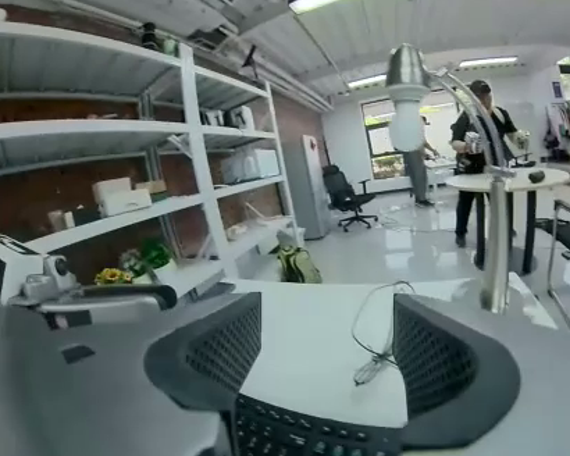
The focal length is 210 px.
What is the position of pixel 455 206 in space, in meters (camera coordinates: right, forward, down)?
(2.723, 2.698, -0.253)

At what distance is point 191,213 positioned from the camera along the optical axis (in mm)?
1933

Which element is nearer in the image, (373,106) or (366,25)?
(366,25)

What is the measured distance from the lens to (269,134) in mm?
1835

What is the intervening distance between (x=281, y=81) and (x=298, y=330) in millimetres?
3486

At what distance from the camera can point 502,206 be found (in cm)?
19.1

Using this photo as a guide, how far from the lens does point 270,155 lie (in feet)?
6.182

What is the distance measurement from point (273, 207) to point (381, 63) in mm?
3181

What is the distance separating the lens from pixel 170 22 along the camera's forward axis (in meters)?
1.247

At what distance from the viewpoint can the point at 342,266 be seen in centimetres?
219.2

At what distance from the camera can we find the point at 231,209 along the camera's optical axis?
2.342m

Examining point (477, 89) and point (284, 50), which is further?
point (284, 50)

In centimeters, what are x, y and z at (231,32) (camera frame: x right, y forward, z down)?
(-64.8, 159.0, -190.4)

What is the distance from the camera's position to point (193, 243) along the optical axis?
6.391 ft

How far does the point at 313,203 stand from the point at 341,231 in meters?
0.657

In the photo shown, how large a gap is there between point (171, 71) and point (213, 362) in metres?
1.606

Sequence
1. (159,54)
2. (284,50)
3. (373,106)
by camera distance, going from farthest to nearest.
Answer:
(373,106)
(284,50)
(159,54)

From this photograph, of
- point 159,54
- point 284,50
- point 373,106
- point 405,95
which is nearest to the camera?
point 405,95

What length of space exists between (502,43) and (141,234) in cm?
555.4

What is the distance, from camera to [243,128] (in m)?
1.632

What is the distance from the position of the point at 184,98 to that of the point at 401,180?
4.850m

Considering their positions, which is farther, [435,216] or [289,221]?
[435,216]

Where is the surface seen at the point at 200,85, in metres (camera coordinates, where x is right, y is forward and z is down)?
(-0.687, 1.361, -1.036)
